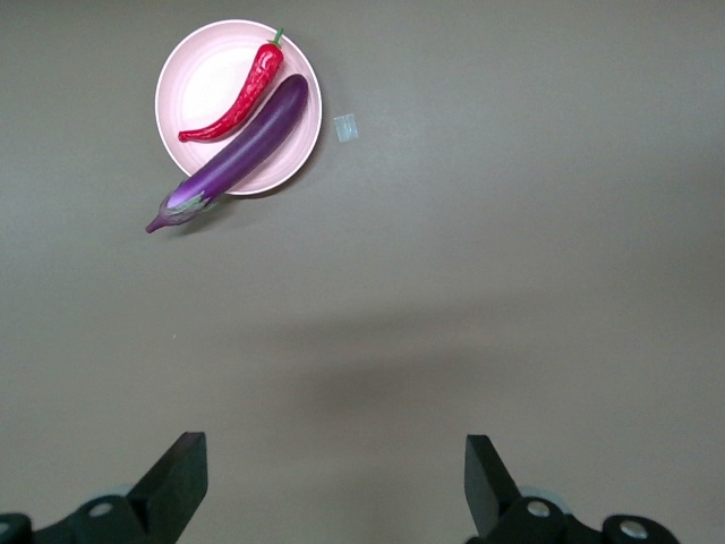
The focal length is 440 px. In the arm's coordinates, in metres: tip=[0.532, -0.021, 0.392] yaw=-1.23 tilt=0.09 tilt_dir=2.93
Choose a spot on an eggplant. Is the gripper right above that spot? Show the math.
Eggplant: pixel (265, 133)
Where the gripper would land: (373, 274)
Offset right in the image: about -0.117 m
Offset up in the image: about 0.169 m
Image right, in the arm's axes = (cos(yaw), sin(yaw)) = (cos(-1.23), sin(-1.23)) = (0.334, -0.942)
Image up, in the arm's axes = (-sin(yaw), cos(yaw)) = (0.942, 0.334)
Move = offset right * image right + offset up * image up = -0.117 * (0.334, -0.942) + 0.169 * (0.942, 0.334) = (0.120, 0.167) m
Goal = tip + move = (0.532, -0.021) + (0.120, 0.167) = (0.652, 0.146) m
Length of the move = sqrt(0.120^2 + 0.167^2) = 0.206 m
Lined up (within 0.02 m)? 0.206 >= 0.02, so no
